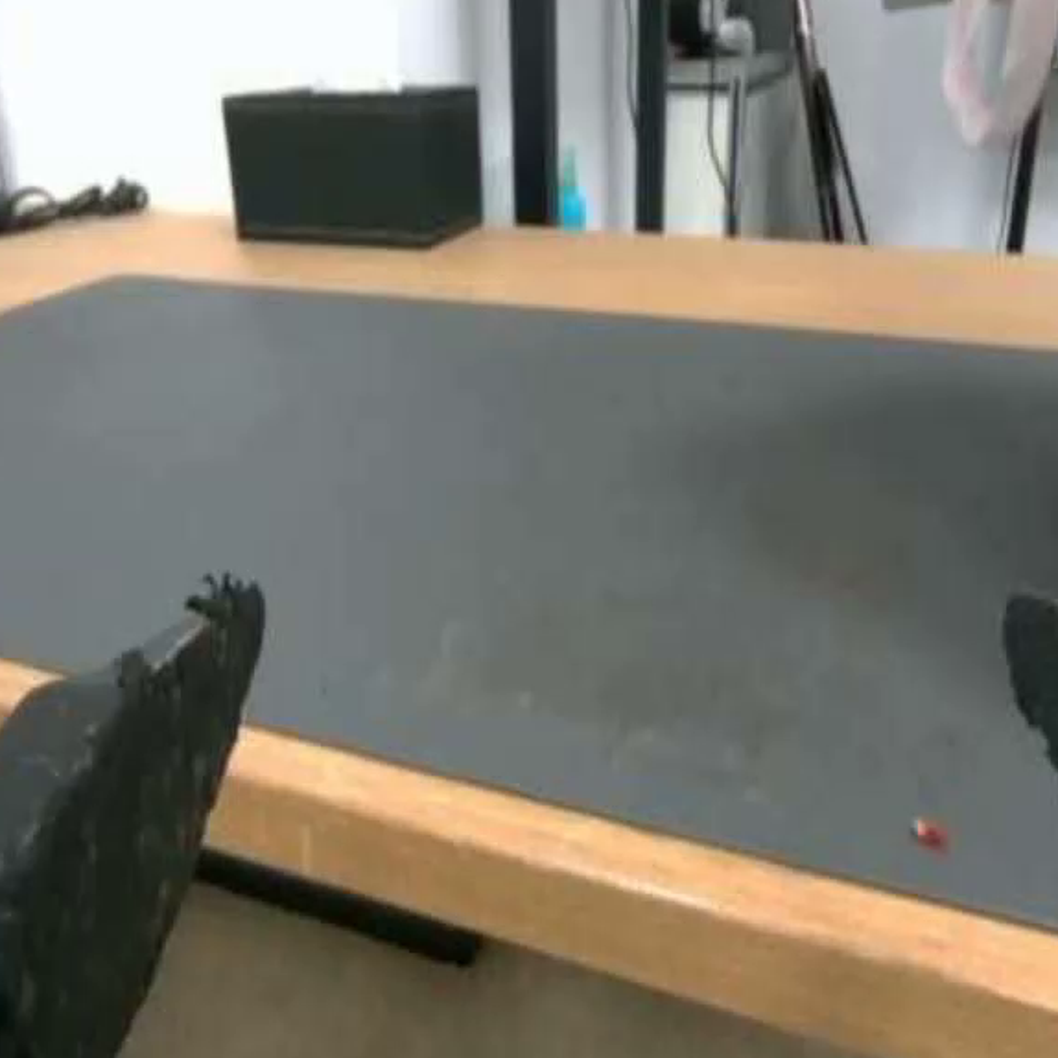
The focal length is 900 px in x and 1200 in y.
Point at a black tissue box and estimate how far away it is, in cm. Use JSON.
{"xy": [358, 168], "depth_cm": 79.0}
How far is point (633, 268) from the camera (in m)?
0.724
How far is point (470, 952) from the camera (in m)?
1.257
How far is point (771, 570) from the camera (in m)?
0.338
